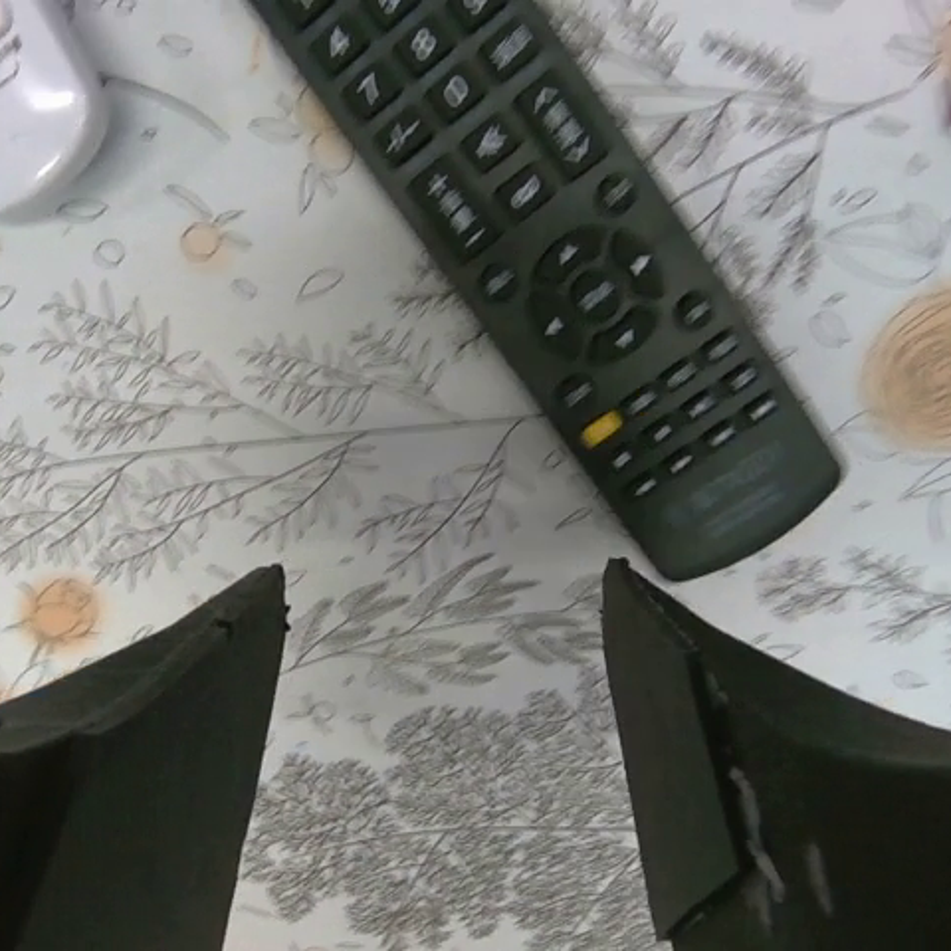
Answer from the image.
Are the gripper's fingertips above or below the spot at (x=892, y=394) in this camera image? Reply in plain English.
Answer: In the camera image, the gripper's fingertips are below the spot at (x=892, y=394).
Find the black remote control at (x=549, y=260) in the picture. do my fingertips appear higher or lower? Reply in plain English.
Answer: The fingertips are lower in the picture.
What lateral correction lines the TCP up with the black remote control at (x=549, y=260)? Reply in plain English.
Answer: My estimate is 22 mm right.
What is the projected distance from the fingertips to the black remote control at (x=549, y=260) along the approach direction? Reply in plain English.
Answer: Looks like 57 mm.
